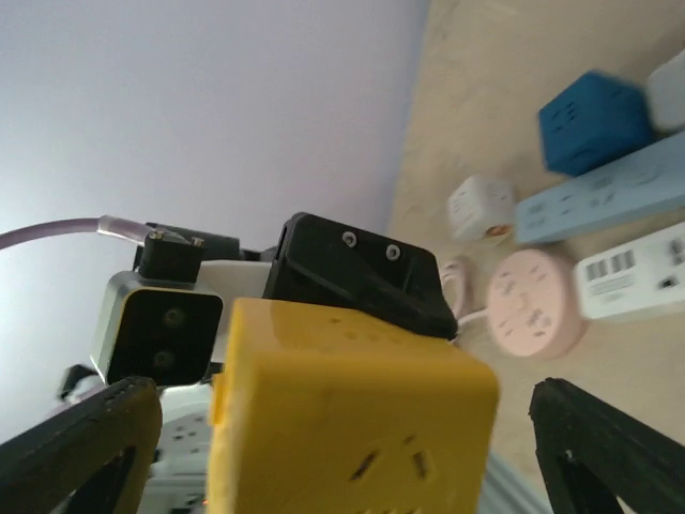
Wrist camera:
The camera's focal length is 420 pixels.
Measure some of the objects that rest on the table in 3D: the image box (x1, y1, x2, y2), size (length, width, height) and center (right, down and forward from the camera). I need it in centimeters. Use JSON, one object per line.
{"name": "blue box", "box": [538, 71, 655, 177], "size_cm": [6.0, 5.6, 6.0], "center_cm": [21.0, -10.2, 33.6]}

